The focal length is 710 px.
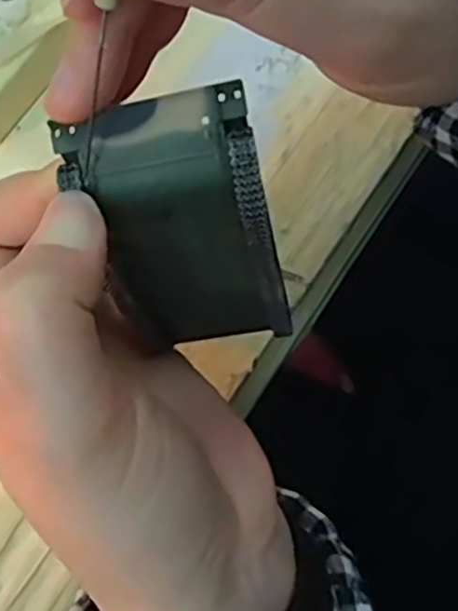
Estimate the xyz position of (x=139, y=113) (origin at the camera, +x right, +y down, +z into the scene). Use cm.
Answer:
(-1.9, -4.1, 14.6)

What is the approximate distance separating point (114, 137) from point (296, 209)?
0.123 m

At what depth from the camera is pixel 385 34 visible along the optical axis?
0.421 ft

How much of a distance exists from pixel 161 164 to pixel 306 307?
0.417 ft

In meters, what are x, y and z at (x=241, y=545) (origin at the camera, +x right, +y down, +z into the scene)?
(0.002, 0.056, 0.180)

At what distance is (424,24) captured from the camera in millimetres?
128

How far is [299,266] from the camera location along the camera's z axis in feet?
0.855

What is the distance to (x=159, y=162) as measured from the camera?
0.488ft

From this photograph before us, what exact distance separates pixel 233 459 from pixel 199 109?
3.64 inches

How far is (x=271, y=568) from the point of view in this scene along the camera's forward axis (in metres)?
0.193

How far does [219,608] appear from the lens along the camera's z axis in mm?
175

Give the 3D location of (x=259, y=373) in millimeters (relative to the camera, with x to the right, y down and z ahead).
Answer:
(10, 23, 260)

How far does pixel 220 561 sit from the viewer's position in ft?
0.565

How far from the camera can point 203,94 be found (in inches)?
5.66

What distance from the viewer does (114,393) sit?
144 mm
